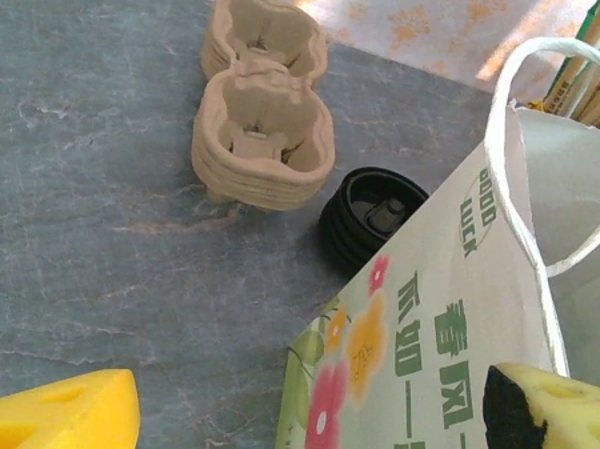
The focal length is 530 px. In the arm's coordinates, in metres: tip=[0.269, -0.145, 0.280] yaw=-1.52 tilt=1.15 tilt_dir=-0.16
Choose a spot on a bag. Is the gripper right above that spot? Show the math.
Bag: at (383, 428)
Where the gripper would land: below the picture
Gap right in the picture ≈ 0.079 m
Gap up in the picture ≈ 0.025 m
Picture right, in the arm's axes = (cos(yaw), sin(yaw)) = (cos(-1.52), sin(-1.52)) = (0.051, -0.999)
Picture up, in the arm's axes = (-sin(yaw), cos(yaw)) = (0.999, 0.051)
Move = gap right * picture right + gap up * picture up = 0.079 * (0.051, -0.999) + 0.025 * (0.999, 0.051) = (0.029, -0.078) m
Goal = tip + move = (0.269, -0.145) + (0.029, -0.078) = (0.298, -0.223) m
Distance to move = sqrt(0.029^2 + (-0.078)^2) = 0.083 m
Lined up (within 0.02 m)? 0.083 >= 0.02, so no
